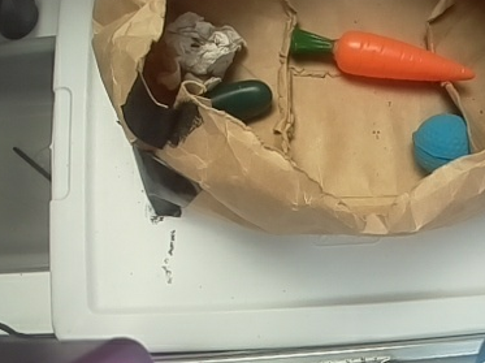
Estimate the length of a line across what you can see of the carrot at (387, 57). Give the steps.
Real span ≈ 12.5 cm
Edges: (291, 42), (472, 72)
Apparent span = sqrt((472 - 291)^2 + (72 - 42)^2) = 183 px
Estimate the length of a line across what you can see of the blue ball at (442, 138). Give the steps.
Real span ≈ 3.6 cm
Edges: (413, 153), (466, 127)
Apparent span = sqrt((466 - 413)^2 + (153 - 127)^2) = 59 px
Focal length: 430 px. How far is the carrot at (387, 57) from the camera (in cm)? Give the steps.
Depth = focal length * real span / apparent span = 430 * 12.5 / 183 = 29.4 cm
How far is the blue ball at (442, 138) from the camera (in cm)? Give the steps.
Depth = focal length * real span / apparent span = 430 * 3.6 / 59 = 26.2 cm
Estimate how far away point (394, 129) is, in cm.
29.8
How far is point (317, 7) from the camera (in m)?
0.304
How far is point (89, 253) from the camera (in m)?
0.307
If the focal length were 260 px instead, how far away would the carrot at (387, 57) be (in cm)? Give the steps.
Depth = focal length * real span / apparent span = 260 * 12.5 / 183 = 17.8 cm
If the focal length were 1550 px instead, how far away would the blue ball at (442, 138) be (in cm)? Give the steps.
Depth = focal length * real span / apparent span = 1550 * 3.6 / 59 = 94.6 cm
